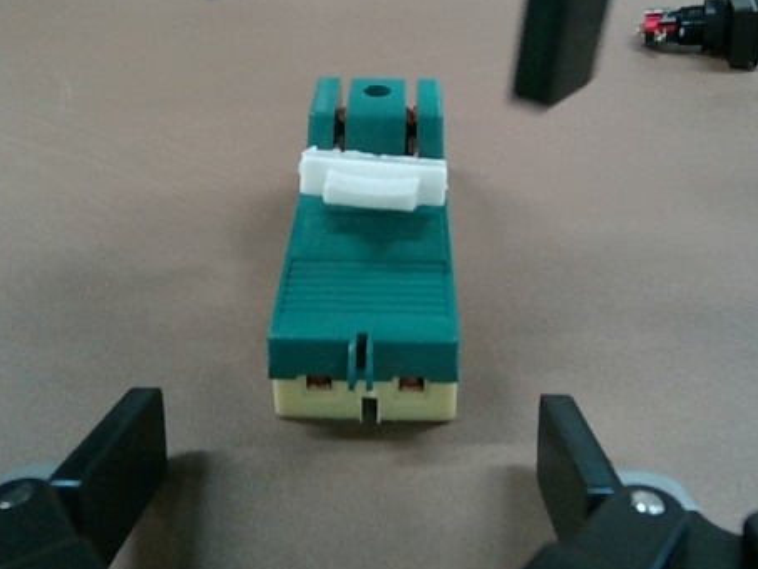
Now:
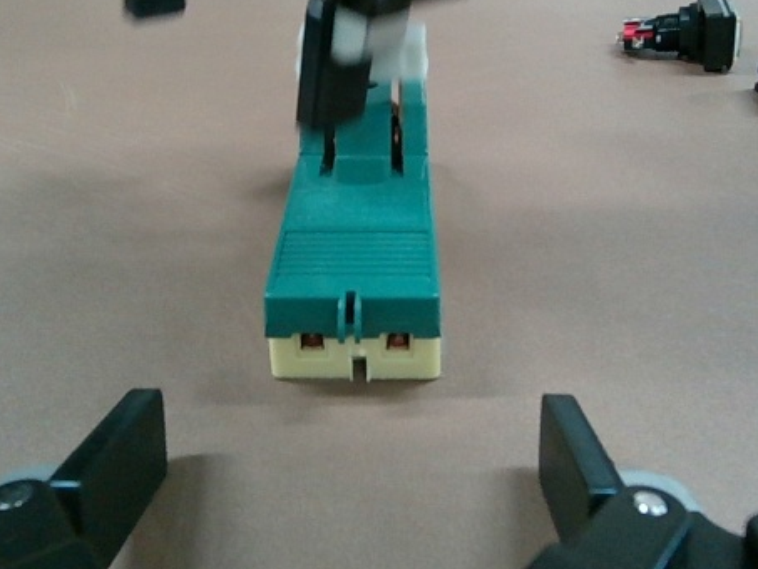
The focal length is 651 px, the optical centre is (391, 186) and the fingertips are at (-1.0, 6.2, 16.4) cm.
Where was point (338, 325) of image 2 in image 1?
[349, 369]
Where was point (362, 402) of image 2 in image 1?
[371, 446]
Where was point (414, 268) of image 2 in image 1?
[430, 306]
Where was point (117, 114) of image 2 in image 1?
[116, 110]
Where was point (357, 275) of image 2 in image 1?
[369, 313]
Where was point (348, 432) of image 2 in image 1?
[356, 479]
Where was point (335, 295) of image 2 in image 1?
[345, 337]
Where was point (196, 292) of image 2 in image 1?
[196, 312]
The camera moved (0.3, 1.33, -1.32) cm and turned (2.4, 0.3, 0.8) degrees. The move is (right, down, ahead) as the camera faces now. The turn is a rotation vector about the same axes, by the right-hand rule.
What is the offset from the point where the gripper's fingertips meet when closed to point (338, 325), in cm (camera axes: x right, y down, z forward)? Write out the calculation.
Same point in image 1: (349, 369)
Lens distortion: small
Without the rotation = (349, 369) rotated by (-2.4, -0.3, -0.8) degrees = (348, 399)
Parallax in y = 399 - 325 = 74 px
Pixels from centre = 399 - 186 = 213 px
Depth = (focal length · move down - pixels from centre · move ahead) / parallax = (651 · 1.33 - 213 · (-1.32)) / 74 = (865.83 - (-281.16)) / 74 = 1146.99 / 74 = 15.5 cm
Right of the camera = (x - centre x) · depth / focal length = (338 - 391) · 15.5 / 651 = -1.3 cm
Down from the camera = (y - centre y) · depth / focal length = (325 - 186) · 15.5 / 651 = 3.3 cm
Offset = (right, down, depth) - fingertips = (-1.3, 3.3, 15.5) - (-1.0, 6.2, 16.4) = (-0.3, -2.9, -0.9) cm
Between the fingers? no
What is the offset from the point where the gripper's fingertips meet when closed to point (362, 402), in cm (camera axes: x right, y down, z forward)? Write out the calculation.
Same point in image 1: (371, 446)
Lens distortion: small
Without the rotation = (371, 446) rotated by (-2.4, -0.3, -0.8) degrees = (371, 479)
Parallax in y = 479 - 402 = 77 px
Pixels from centre = 479 - 186 = 293 px
Depth = (focal length · move down - pixels from centre · move ahead) / parallax = (651 · 1.33 - 293 · (-1.32)) / 77 = (865.83 - (-386.76)) / 77 = 1252.59 / 77 = 16.3 cm
Right of the camera = (x - centre x) · depth / focal length = (362 - 391) · 16.3 / 651 = -0.7 cm
Down from the camera = (y - centre y) · depth / focal length = (402 - 186) · 16.3 / 651 = 5.4 cm
Offset = (right, down, depth) - fingertips = (-0.7, 5.4, 16.3) - (-1.0, 6.2, 16.4) = (0.3, -0.8, -0.1) cm
Between the fingers? yes
